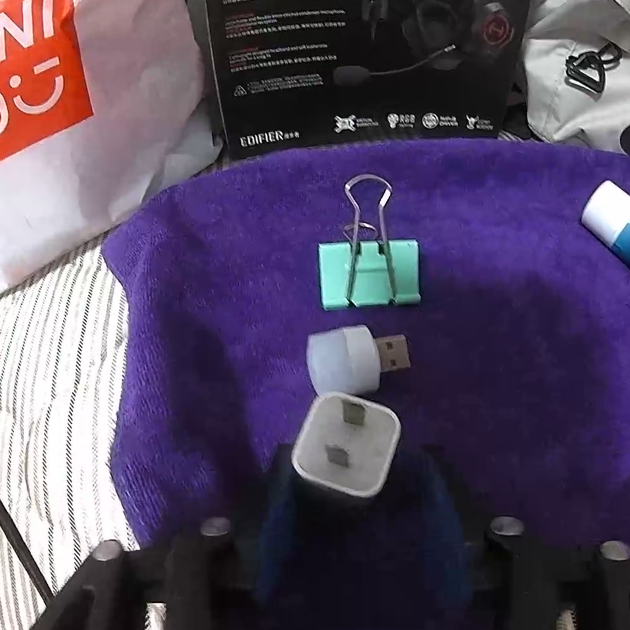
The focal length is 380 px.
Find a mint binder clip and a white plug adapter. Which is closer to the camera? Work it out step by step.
Mint binder clip: at (361, 272), depth: about 15.2 cm
White plug adapter: at (347, 441), depth: about 10.4 cm
Compare the depths: 10.4 < 15.2
Closer: white plug adapter
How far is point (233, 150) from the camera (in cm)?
21.5
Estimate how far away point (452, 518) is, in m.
0.08
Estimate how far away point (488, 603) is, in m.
0.06
